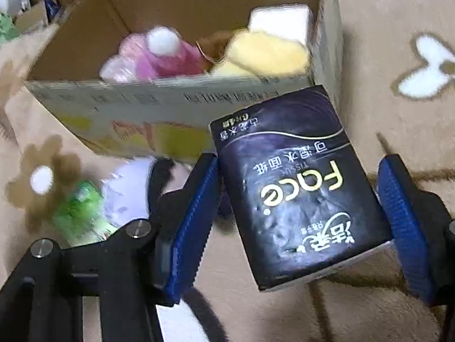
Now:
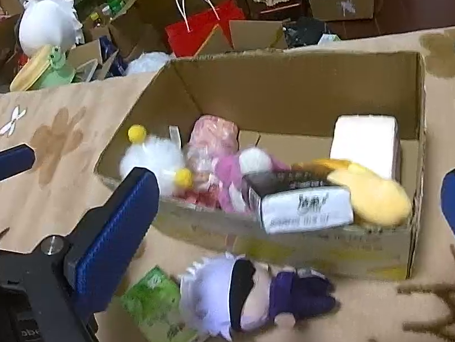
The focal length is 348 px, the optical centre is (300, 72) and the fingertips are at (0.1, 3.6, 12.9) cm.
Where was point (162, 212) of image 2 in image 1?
[83, 110]
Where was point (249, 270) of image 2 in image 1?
[167, 165]
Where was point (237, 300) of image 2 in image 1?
[154, 192]
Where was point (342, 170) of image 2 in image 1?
[244, 34]
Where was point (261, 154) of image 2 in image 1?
[169, 33]
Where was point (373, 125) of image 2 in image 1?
[286, 12]
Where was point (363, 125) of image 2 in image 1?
[276, 13]
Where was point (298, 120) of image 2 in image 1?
[217, 21]
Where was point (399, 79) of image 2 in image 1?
out of view
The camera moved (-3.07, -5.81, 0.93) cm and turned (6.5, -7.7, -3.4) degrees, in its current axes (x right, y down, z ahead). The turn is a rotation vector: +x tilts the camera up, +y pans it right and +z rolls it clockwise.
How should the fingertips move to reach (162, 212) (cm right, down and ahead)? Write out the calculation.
Match in image 1: (83, 110)
Lens distortion: too large to triangulate
Estimated depth ≈ 23.2 cm
Right of the camera ≈ -10.4 cm
Down from the camera ≈ 10.6 cm
Offset = (right, down, depth) - fingertips = (-10.4, 10.6, 23.2) - (0.1, 3.6, 12.9) = (-10.5, 7.0, 10.3) cm
Between the fingers? no
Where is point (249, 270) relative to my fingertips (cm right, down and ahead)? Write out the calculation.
Match in image 1: (167, 165)
Lens distortion: too large to triangulate
Estimated depth ≈ 22.4 cm
Right of the camera ≈ -3.8 cm
Down from the camera ≈ 14.6 cm
Offset = (right, down, depth) - fingertips = (-3.8, 14.6, 22.4) - (0.1, 3.6, 12.9) = (-3.9, 11.0, 9.5) cm
Between the fingers? no
